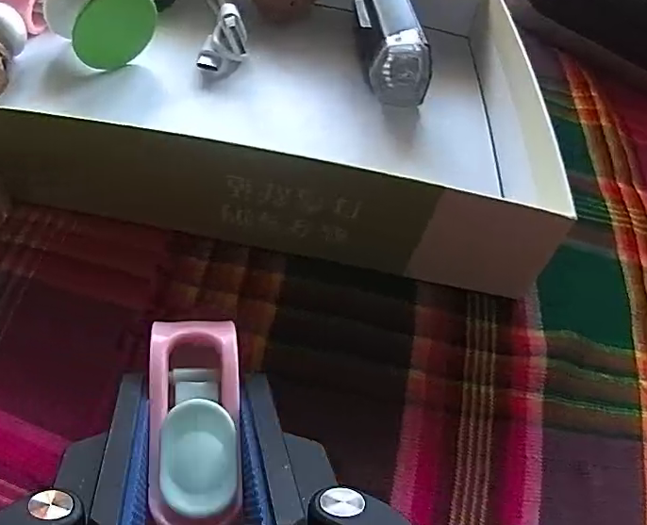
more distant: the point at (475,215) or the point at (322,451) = the point at (475,215)
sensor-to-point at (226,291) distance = 15 cm
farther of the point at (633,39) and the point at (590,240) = the point at (633,39)
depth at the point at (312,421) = 13 cm
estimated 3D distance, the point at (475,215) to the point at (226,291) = 6 cm
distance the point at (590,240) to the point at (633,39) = 12 cm
